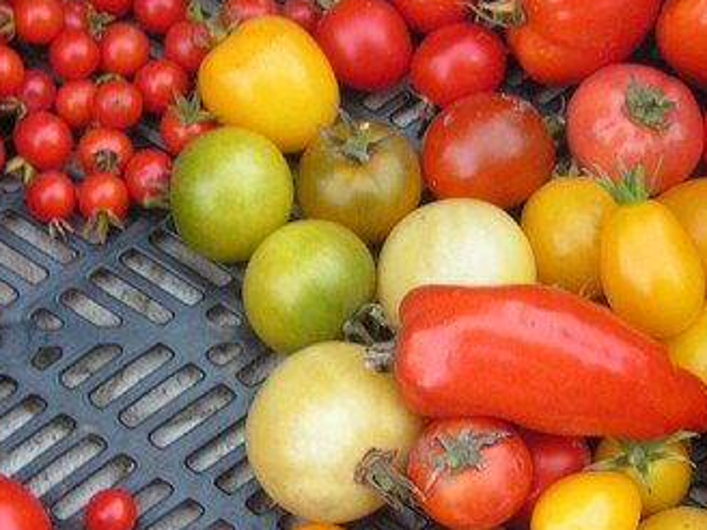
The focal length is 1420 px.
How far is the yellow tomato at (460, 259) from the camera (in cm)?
63.1
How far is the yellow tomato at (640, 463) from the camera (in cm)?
60.4
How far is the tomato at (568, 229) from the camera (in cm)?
62.2
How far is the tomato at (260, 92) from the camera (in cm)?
66.1
